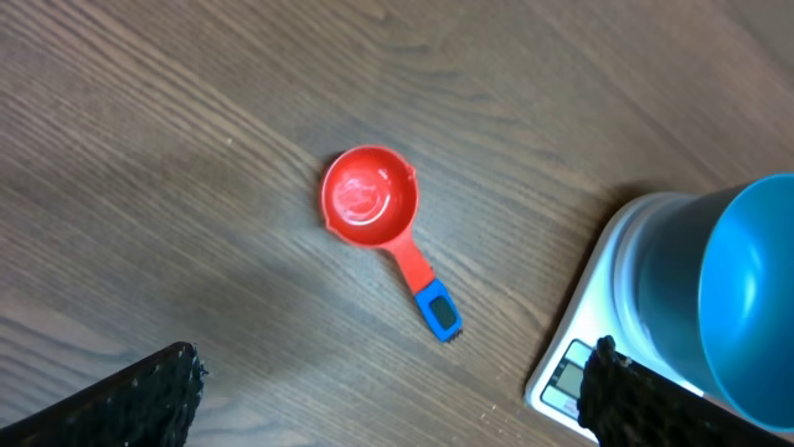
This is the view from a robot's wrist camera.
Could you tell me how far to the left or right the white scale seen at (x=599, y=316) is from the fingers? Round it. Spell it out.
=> right sixteen centimetres
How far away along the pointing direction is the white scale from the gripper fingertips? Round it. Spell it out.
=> eighteen centimetres
